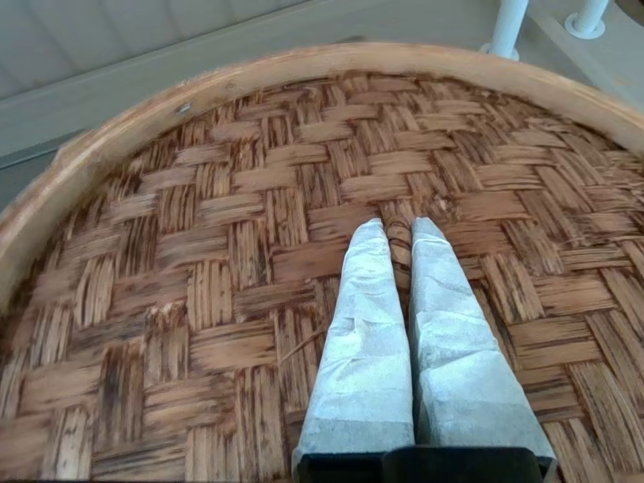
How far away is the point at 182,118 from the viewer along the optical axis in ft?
0.621

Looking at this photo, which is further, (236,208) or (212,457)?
(236,208)

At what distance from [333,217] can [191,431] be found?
79 mm

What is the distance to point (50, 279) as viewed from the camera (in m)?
0.146

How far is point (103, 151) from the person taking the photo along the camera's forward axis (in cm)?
17.0

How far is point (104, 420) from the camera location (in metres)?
0.119

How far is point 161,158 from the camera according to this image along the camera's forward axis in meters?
0.177

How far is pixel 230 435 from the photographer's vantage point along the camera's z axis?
11.5 centimetres

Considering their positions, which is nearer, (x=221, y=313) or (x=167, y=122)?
(x=221, y=313)

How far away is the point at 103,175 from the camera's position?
0.561 ft

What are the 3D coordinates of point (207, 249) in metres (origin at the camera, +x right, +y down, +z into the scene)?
(-0.038, 0.003, 0.149)

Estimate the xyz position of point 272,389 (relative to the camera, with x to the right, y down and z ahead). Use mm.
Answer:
(-13, 41, 120)

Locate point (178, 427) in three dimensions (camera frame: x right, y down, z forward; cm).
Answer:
(-3.7, 4.9, 11.6)

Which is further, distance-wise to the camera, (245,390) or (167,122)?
(167,122)

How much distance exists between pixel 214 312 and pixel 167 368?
0.020m

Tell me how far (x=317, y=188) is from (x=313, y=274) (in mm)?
39

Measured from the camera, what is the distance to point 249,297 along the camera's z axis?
13.7 centimetres

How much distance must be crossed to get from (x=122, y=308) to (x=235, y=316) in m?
0.036

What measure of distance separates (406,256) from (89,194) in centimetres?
11.9

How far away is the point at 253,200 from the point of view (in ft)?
0.529

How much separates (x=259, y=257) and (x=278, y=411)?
5.0 centimetres
